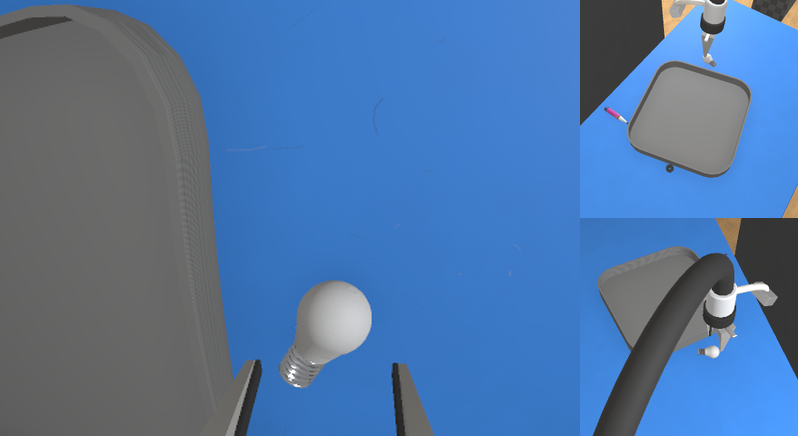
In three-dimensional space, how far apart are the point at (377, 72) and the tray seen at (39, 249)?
Roughly 18.3 cm
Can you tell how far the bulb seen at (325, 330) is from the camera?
Roughly 15.9 cm
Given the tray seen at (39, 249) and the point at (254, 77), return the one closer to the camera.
The point at (254, 77)
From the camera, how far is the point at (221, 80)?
Roughly 16.4 cm
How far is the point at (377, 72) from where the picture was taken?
Roughly 15.4 cm
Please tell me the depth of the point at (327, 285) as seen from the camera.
Roughly 16.9 cm
